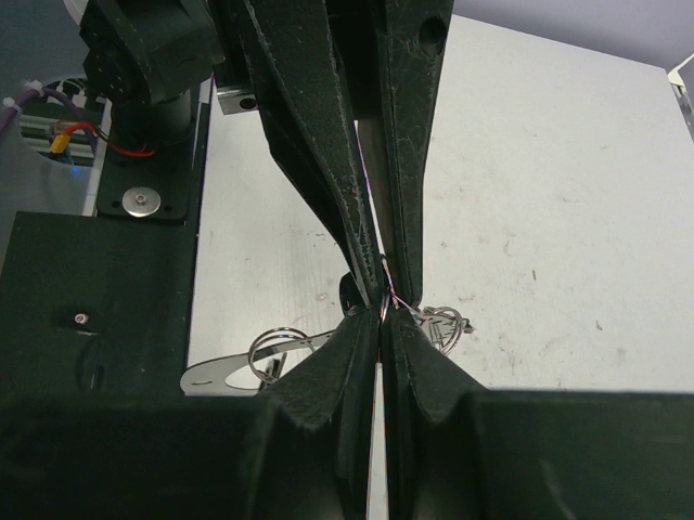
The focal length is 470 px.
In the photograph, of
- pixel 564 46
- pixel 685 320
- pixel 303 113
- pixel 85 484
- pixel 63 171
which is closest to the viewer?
pixel 85 484

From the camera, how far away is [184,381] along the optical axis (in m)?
0.373

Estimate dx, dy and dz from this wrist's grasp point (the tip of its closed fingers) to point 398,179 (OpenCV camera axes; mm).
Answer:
(4, -41, -18)

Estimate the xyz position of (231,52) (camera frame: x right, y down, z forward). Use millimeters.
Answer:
(-40, -72, 166)

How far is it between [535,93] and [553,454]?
0.690 meters

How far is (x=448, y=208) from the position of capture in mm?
507

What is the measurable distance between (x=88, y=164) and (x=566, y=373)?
1.612 feet

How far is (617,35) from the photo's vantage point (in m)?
0.703

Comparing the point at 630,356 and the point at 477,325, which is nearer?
the point at 477,325

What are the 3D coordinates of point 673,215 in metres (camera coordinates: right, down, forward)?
(0.450, -0.062, 0.607)

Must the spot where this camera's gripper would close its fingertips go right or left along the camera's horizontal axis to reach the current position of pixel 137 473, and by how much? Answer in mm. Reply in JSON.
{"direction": "left", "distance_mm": 24}

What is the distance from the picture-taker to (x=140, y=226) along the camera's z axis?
411 millimetres

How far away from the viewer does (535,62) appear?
2.149 ft

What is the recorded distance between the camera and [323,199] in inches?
6.48

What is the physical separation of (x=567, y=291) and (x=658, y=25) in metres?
0.501

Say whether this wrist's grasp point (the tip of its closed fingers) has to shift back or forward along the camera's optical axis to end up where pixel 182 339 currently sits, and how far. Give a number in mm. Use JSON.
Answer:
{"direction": "forward", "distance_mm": 235}

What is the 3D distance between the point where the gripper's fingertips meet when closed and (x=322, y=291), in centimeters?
28.5

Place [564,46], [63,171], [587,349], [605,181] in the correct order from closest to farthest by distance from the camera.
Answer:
[63,171] → [587,349] → [605,181] → [564,46]

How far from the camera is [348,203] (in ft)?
0.435

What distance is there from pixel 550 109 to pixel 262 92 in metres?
0.581

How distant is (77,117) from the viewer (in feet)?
1.415

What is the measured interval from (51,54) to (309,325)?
34.8 centimetres

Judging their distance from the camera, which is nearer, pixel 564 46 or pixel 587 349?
pixel 587 349

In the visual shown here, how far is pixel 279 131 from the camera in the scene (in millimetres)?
164

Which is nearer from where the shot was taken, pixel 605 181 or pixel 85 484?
pixel 85 484

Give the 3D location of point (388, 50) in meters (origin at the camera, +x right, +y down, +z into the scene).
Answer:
(0.011, -0.054, 0.119)

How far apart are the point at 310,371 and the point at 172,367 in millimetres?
312
